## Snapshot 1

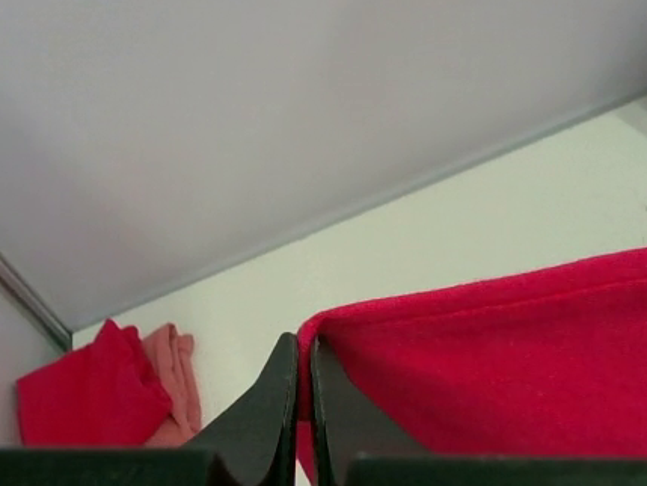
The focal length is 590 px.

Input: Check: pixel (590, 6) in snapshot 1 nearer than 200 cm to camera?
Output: yes
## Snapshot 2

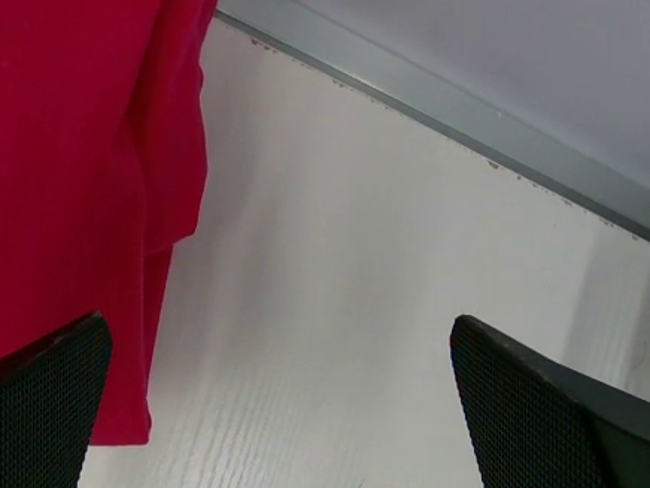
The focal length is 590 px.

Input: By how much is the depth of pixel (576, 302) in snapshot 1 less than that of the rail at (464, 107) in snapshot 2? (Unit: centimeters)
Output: 16.3 cm
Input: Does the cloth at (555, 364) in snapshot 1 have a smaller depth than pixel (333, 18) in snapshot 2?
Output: yes
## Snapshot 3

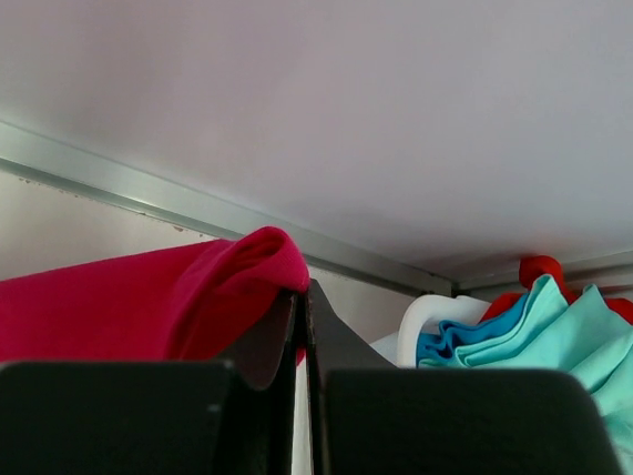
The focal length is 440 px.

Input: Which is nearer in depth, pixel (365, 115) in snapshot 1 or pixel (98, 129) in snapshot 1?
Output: pixel (98, 129) in snapshot 1
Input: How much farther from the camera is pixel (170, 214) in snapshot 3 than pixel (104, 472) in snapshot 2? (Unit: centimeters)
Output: 6.0 cm
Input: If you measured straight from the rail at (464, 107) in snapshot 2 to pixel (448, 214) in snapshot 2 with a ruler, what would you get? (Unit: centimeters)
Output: about 5.9 cm
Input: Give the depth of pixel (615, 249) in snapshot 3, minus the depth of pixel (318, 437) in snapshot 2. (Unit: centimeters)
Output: 12.1 cm
